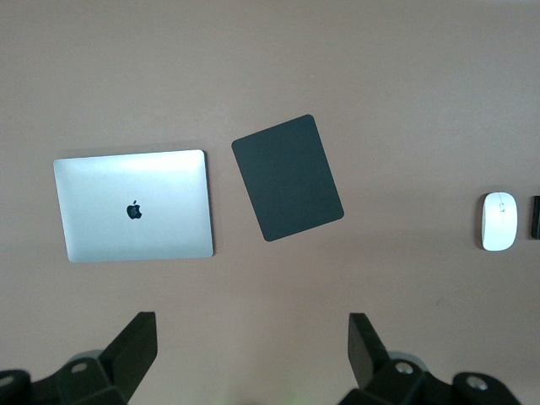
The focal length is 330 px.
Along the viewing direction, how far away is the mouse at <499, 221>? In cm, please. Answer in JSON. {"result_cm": 60.0}
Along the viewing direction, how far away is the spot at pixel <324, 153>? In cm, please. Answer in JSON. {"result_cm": 62.0}
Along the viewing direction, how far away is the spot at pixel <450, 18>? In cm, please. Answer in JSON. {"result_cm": 57.5}
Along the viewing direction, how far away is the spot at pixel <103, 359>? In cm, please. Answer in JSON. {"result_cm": 11.5}
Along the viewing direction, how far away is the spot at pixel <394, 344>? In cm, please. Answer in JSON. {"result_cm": 67.3}
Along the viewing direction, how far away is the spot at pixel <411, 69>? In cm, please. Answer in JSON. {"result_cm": 59.1}
